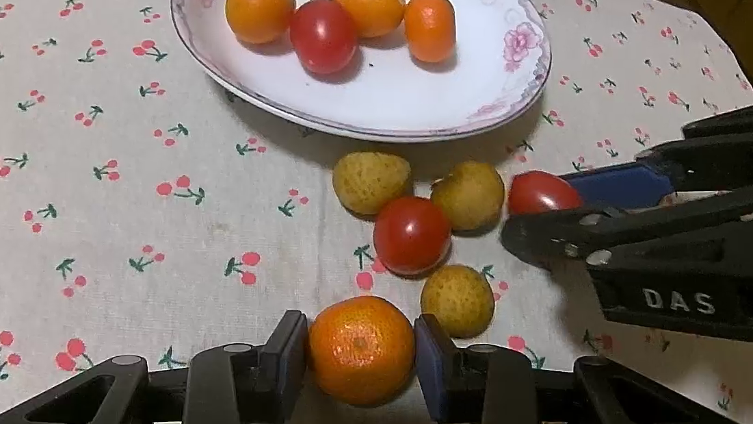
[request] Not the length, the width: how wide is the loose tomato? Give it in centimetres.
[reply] 2.8
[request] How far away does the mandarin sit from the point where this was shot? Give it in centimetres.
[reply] 13.8
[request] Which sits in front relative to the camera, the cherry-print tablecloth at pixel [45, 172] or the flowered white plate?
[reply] cherry-print tablecloth
